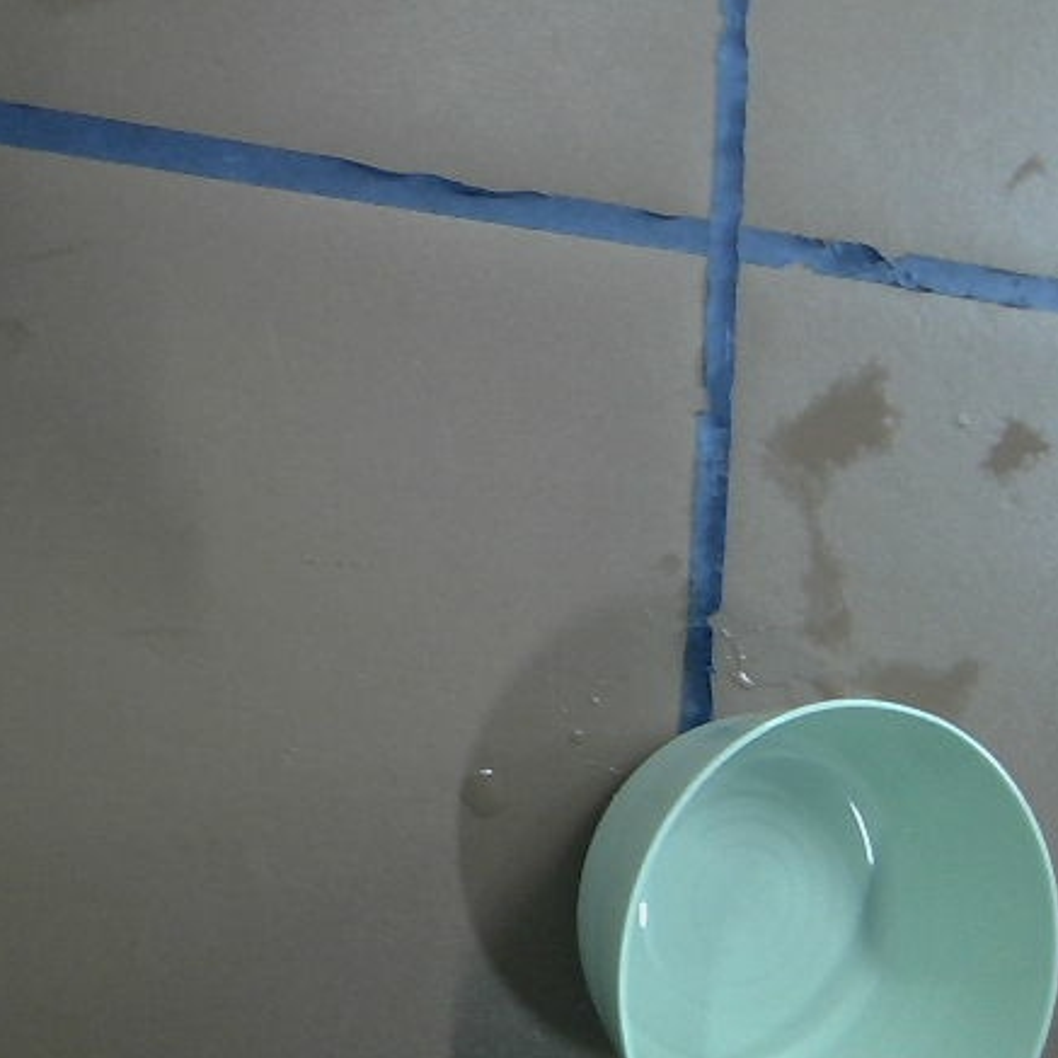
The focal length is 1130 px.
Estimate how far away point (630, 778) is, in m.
0.284
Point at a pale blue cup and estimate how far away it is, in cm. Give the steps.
Pixel: (821, 897)
Endpoints: (582, 888), (1056, 888)
Span in pixels = 1056 - 582 = 474 px
Actual span ≈ 11.4 cm
Depth = focal length * actual span / span in pixels = 1130 * 11.4 / 474 = 27.2 cm
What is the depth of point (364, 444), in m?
0.278
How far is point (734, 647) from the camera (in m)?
0.303
